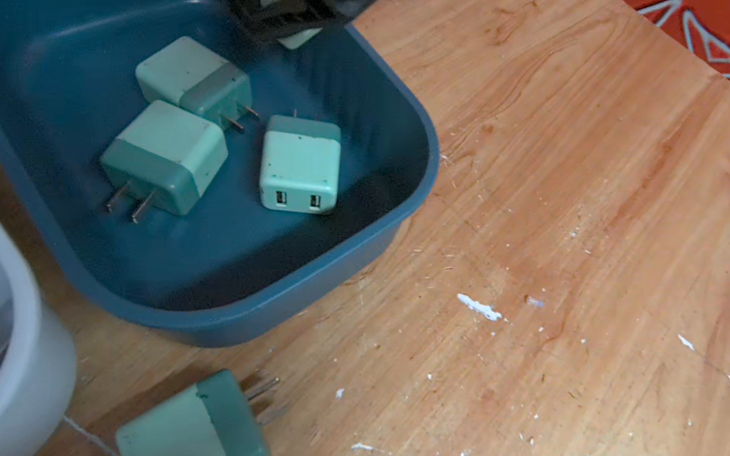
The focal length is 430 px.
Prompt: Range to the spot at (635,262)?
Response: Approximately 275 mm.

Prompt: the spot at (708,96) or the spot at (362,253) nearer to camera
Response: It looks like the spot at (362,253) is nearer.

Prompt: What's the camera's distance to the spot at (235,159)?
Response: Estimated at 271 mm.

